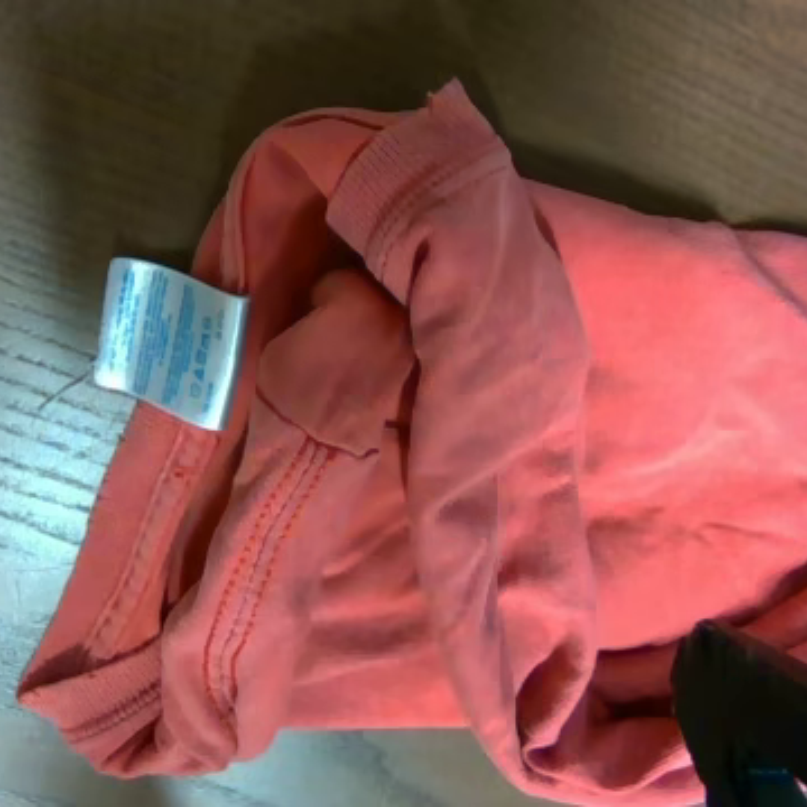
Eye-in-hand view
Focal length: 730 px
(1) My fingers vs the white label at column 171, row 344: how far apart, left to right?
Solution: left: 3.6 centimetres
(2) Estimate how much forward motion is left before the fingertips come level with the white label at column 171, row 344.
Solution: about 8.4 centimetres
